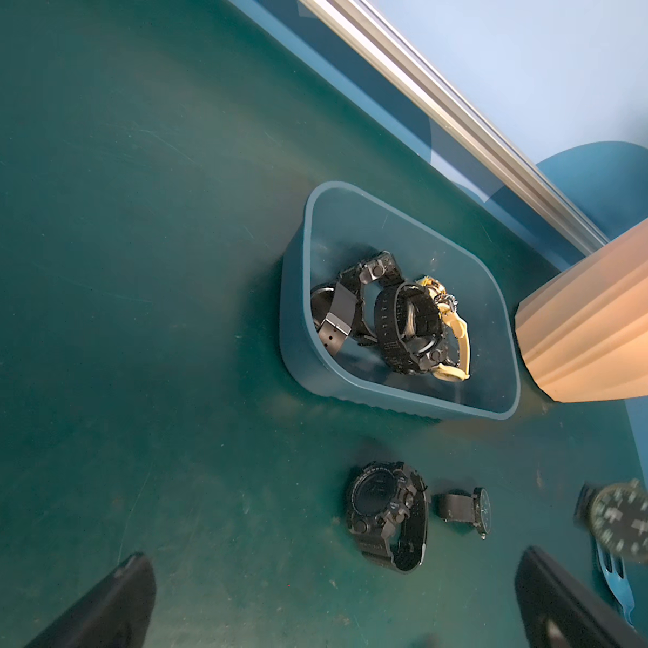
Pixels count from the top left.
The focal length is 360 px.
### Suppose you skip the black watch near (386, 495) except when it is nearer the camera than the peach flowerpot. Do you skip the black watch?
no

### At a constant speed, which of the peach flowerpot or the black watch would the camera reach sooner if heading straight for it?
the black watch

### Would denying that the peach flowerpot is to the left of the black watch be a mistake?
no

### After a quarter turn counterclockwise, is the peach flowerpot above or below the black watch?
above

